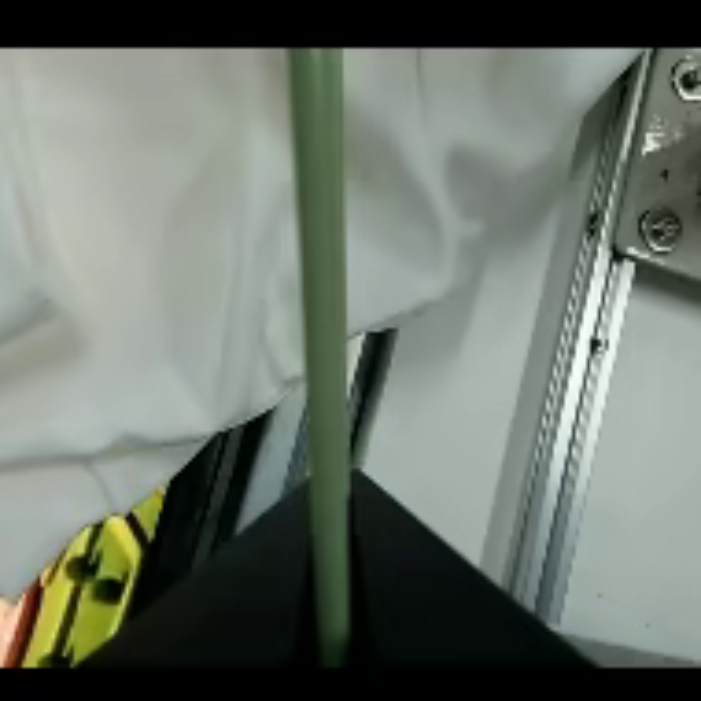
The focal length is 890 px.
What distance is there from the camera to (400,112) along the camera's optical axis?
13.47 inches

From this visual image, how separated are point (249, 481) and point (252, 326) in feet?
0.205

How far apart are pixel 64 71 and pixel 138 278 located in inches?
3.22

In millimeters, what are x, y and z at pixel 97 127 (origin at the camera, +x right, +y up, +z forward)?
(-95, 84, 331)

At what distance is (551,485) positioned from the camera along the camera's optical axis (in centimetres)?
36.7

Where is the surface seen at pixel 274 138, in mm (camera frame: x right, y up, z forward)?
(-29, 82, 345)

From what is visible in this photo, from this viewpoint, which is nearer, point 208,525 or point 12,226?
point 208,525

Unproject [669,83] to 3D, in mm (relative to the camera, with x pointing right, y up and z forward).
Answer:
(137, 115, 391)

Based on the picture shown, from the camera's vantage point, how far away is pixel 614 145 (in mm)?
391

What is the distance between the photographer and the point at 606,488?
0.383 metres

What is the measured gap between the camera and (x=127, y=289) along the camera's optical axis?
0.326 meters

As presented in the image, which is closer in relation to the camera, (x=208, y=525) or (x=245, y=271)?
(x=208, y=525)

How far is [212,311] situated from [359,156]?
8.2 centimetres

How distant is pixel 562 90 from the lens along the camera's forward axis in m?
0.386

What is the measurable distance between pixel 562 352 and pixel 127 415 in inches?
7.18

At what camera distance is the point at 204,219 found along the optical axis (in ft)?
1.108

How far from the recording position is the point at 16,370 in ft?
0.992

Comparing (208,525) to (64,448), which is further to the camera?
(64,448)

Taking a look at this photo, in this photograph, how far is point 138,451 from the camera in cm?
31.5

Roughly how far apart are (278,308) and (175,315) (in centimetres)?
3.8

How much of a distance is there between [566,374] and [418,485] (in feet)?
0.257
